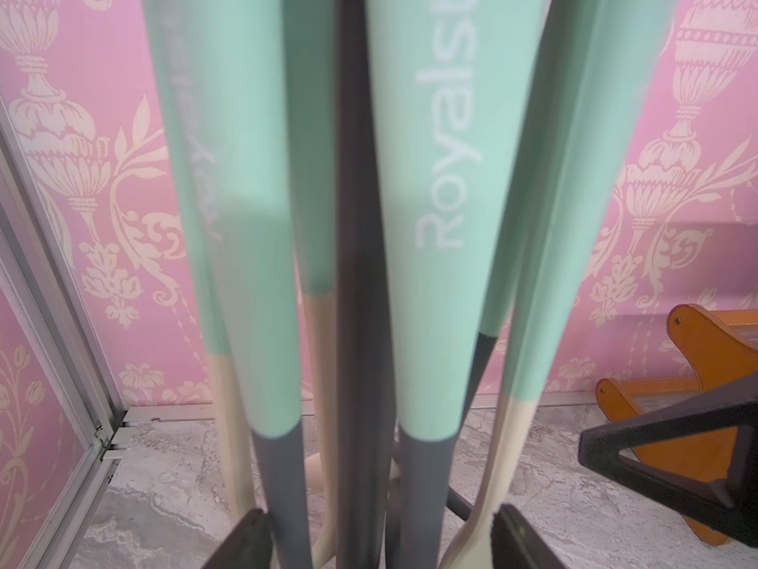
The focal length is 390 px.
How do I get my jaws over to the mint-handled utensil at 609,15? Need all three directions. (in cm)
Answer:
It's 3.0 cm right, 9.7 cm up and 0.1 cm back.
